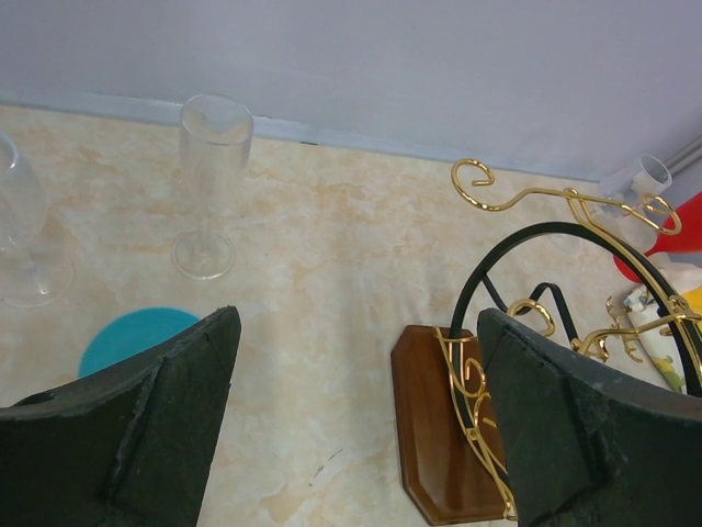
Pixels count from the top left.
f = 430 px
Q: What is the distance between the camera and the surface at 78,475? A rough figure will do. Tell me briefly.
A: From the lens, the surface at 78,475 is about 7 centimetres away.
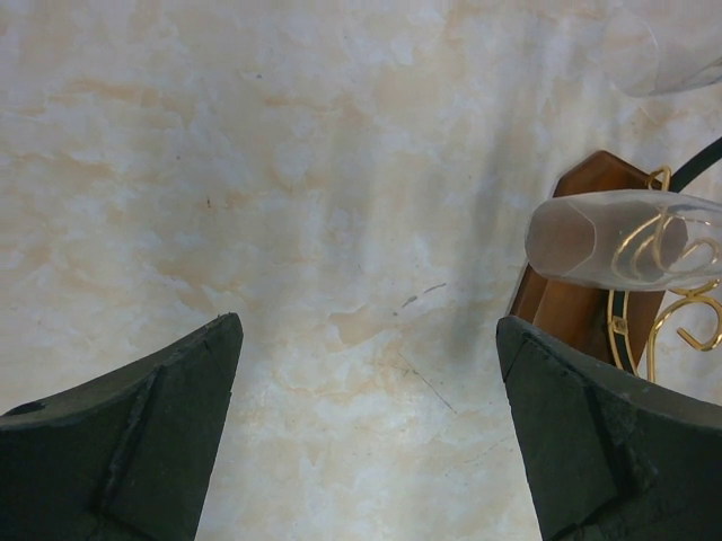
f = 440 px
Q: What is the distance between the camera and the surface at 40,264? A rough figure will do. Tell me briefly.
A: From the lens, the surface at 40,264 is about 27 centimetres away.
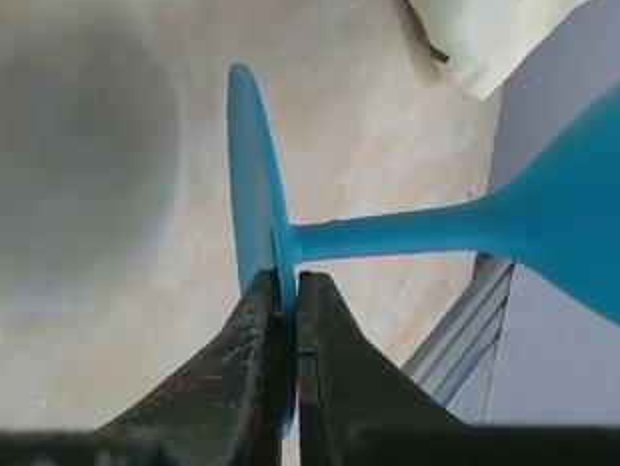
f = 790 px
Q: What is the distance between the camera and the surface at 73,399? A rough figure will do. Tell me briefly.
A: From the lens, the surface at 73,399 is about 19 centimetres away.
